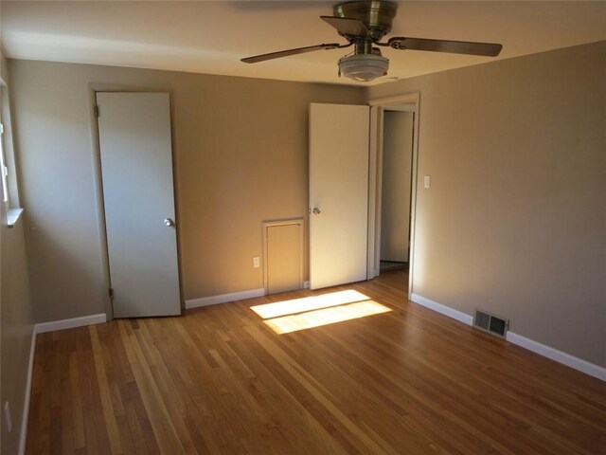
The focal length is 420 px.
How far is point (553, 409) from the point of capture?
2510mm

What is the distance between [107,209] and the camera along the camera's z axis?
3.64 metres

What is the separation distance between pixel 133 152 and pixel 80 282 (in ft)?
3.96

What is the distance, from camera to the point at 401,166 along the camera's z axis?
5551 millimetres

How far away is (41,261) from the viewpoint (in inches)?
137

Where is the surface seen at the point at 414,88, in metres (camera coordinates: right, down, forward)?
(1.06, -1.32, 4.05)

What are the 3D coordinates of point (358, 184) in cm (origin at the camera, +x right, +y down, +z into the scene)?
(62, -48, 472)

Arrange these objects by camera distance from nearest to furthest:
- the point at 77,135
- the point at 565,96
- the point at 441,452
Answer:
the point at 441,452, the point at 565,96, the point at 77,135

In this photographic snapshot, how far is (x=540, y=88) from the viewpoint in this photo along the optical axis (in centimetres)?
299

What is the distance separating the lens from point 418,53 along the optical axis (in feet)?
9.86

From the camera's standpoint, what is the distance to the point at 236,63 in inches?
134

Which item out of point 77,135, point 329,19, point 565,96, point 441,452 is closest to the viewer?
point 329,19

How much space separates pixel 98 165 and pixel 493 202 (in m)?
3.26

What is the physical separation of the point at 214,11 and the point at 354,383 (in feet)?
7.64

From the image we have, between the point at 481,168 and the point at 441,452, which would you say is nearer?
the point at 441,452

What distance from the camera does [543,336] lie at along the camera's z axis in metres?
3.15

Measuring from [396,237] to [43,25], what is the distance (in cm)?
446

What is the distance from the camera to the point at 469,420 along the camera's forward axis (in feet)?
7.89

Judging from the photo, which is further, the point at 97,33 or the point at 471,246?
the point at 471,246

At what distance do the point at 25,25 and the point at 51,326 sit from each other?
2.39 m

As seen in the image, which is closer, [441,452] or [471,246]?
[441,452]

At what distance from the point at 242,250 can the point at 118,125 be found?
1.62m

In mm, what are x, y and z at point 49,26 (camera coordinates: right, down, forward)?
(-1395, -1108, 2340)
